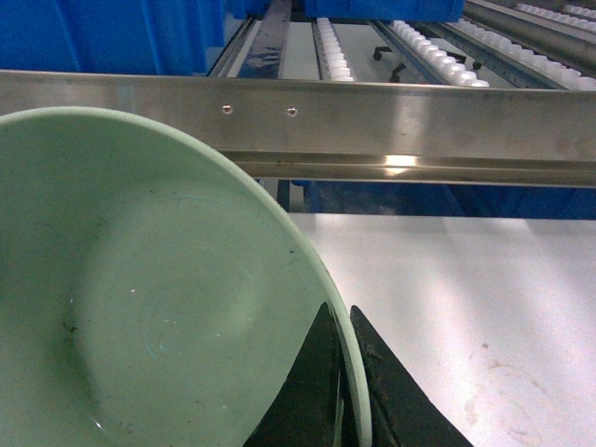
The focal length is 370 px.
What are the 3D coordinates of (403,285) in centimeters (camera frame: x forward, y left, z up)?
(40.9, -10.7, -6.0)

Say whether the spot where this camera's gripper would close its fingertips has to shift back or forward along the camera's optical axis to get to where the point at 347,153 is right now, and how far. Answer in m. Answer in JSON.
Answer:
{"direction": "forward", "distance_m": 0.267}

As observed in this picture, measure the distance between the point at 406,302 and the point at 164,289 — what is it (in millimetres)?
321

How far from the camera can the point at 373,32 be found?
2.554 feet

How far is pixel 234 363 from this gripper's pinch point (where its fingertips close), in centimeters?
3.7

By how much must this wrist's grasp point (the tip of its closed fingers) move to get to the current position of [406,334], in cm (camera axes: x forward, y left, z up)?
(26.6, -9.0, -8.0)

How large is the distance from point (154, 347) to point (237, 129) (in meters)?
0.263

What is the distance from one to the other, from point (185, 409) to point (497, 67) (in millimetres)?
697

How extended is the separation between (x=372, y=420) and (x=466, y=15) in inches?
45.04

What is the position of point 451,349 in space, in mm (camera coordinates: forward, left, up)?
(359, -140, -115)

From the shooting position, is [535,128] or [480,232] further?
[480,232]

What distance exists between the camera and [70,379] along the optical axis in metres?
0.117

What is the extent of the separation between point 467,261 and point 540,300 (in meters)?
0.085

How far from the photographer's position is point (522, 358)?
35.6 cm

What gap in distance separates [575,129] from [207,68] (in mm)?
356

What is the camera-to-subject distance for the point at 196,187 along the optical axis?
10.1 centimetres

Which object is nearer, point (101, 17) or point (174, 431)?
point (174, 431)

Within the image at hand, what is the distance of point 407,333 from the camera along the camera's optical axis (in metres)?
0.368

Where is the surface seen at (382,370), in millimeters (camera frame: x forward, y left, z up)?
(72, -15, -27)

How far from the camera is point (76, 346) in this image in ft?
0.391

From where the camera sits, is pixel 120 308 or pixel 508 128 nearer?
pixel 120 308

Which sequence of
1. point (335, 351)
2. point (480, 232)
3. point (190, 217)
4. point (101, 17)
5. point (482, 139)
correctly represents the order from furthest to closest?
1. point (480, 232)
2. point (482, 139)
3. point (101, 17)
4. point (190, 217)
5. point (335, 351)

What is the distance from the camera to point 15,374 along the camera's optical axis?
0.110 metres

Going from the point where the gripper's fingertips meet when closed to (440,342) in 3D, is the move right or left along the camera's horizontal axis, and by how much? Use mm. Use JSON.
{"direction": "right", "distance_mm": 123}

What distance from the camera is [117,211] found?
11.0cm

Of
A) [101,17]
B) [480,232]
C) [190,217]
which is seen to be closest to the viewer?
[190,217]

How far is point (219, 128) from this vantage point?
344 millimetres
